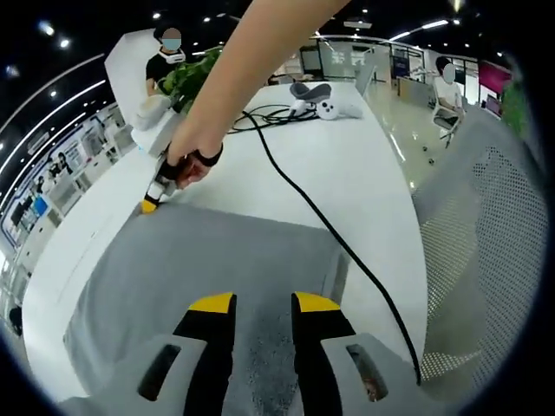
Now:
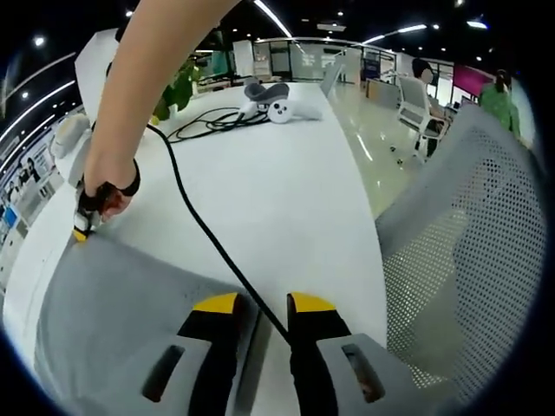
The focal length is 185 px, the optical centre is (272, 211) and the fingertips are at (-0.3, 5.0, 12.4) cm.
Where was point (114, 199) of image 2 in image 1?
[191, 170]
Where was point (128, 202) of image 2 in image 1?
[206, 172]
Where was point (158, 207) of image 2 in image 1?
[229, 186]
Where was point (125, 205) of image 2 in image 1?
[203, 175]
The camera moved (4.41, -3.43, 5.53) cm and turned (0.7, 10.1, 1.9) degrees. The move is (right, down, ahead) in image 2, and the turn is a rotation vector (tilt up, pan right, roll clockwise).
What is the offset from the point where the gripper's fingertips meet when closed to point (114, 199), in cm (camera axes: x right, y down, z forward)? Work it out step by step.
Match in image 1: (191, 170)
Lens distortion: too large to triangulate
Depth by eye ~ 17.8 cm
Right of the camera ~ -21.1 cm
Down from the camera ~ -1.5 cm
From the fingertips = (right, down, depth) - fingertips = (-21.1, -1.5, 17.8) - (-0.3, 5.0, 12.4) = (-20.8, -6.5, 5.4) cm
Is that point where the fingertips would close? no
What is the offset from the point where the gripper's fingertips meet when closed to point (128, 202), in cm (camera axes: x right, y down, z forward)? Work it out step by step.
Match in image 1: (206, 172)
Lens distortion: too large to triangulate
Depth by eye ~ 19.0 cm
Right of the camera ~ -19.0 cm
Down from the camera ~ -1.2 cm
From the fingertips = (right, down, depth) - fingertips = (-19.0, -1.2, 19.0) - (-0.3, 5.0, 12.4) = (-18.7, -6.2, 6.6) cm
Is that point where the fingertips would close? no
